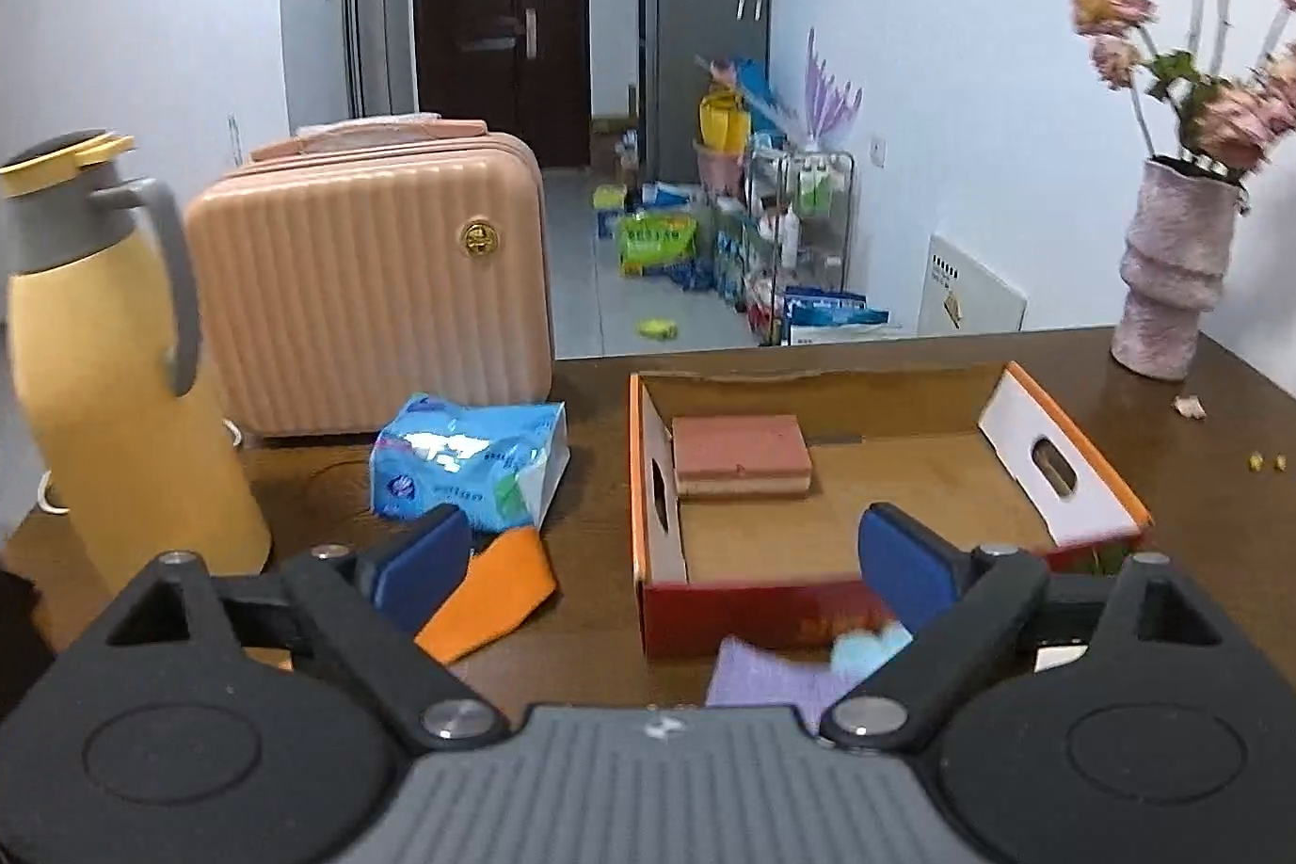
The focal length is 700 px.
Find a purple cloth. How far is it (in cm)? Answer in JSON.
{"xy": [764, 673], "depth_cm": 30.8}
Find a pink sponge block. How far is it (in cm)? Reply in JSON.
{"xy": [741, 453], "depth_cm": 51.0}
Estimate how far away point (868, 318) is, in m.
1.876
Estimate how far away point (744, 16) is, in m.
2.807
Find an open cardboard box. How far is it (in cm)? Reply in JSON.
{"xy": [823, 397], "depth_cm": 55.5}
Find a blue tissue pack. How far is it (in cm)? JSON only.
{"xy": [468, 461], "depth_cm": 46.4}
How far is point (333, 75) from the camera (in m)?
2.827
